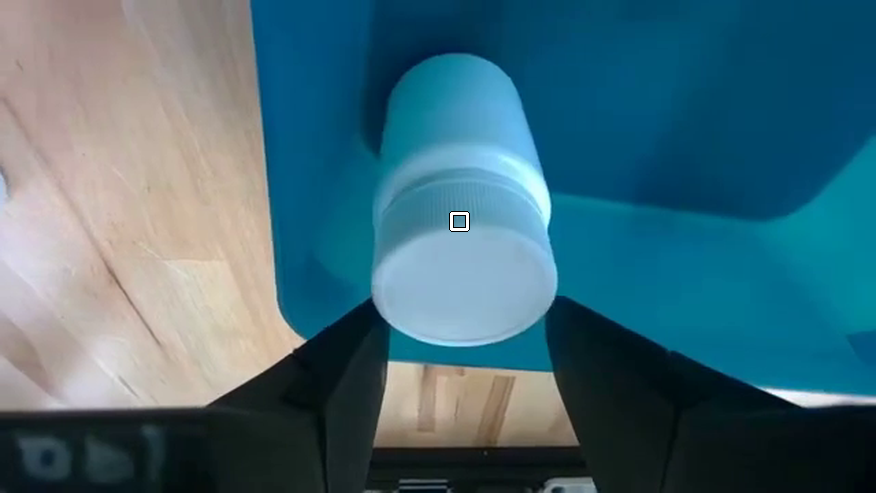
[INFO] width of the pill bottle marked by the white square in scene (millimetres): 37
